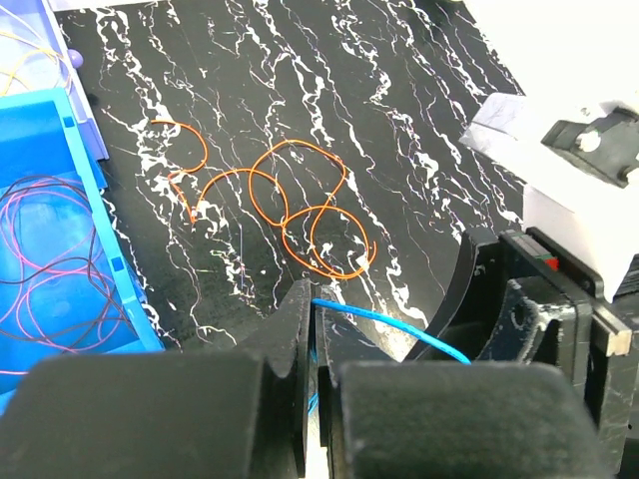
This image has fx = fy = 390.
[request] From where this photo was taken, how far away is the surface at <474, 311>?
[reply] Looks like 7.0 in.
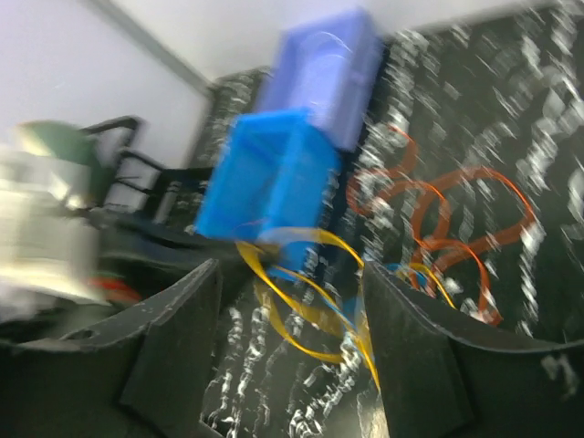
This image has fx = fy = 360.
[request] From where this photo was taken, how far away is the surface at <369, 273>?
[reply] Looks like 5.4 in.
